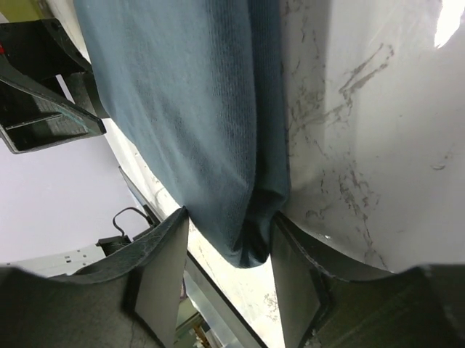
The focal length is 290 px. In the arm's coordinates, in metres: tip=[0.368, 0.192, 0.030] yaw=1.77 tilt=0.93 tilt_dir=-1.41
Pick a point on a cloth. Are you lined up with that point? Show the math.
Cloth: at (187, 69)
Where the gripper would land if lowered straight down: (227, 214)
Error right in the picture ~ -0.019 m
Error up in the picture ~ 0.073 m
Picture right, in the arm's axes = (cos(yaw), sin(yaw)) = (cos(1.77), sin(1.77)) = (-0.198, 0.980)
Picture up, in the arm's axes = (-sin(yaw), cos(yaw)) = (-0.980, -0.198)
Move = error right * picture right + error up * picture up = -0.019 * (-0.198, 0.980) + 0.073 * (-0.980, -0.198) = (-0.068, -0.033) m
Target = tip + move = (0.368, 0.192) + (-0.068, -0.033) = (0.300, 0.159) m
Distance to move = sqrt((-0.068)**2 + (-0.033)**2) = 0.076 m
Lined up (within 0.02 m)? 0.076 >= 0.02, so no
